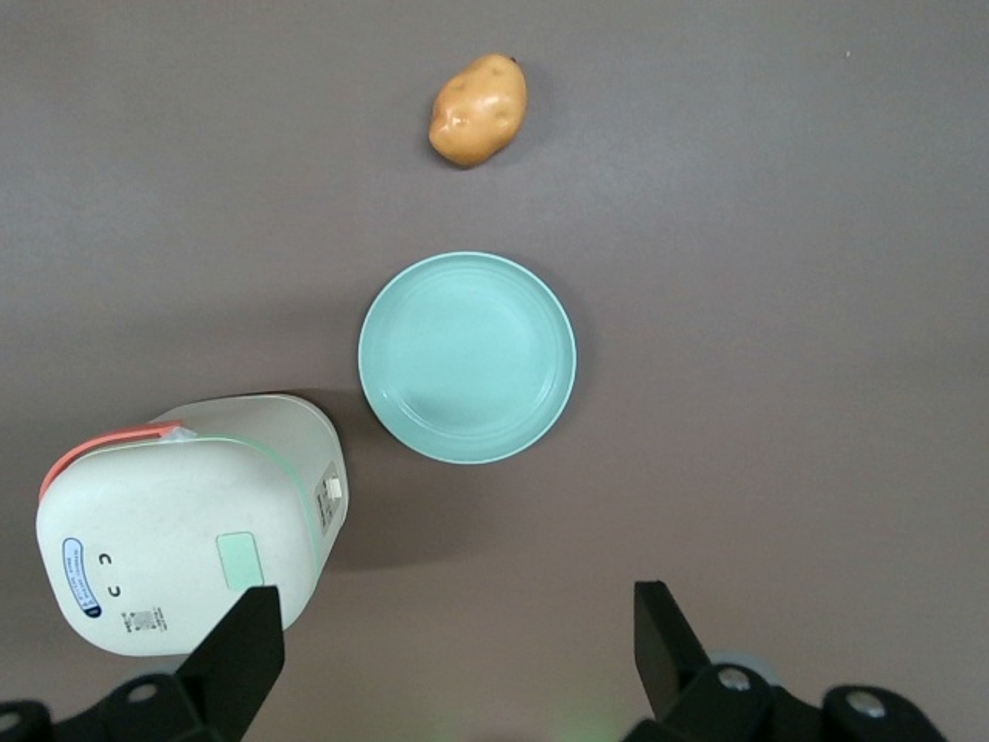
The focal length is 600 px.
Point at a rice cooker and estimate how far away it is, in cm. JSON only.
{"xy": [186, 518], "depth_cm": 40.8}
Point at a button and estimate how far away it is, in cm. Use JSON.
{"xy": [235, 558], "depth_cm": 41.5}
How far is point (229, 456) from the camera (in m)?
0.41
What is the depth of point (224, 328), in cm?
56.1
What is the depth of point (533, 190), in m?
0.53
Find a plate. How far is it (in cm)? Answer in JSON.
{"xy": [467, 357], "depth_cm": 56.8}
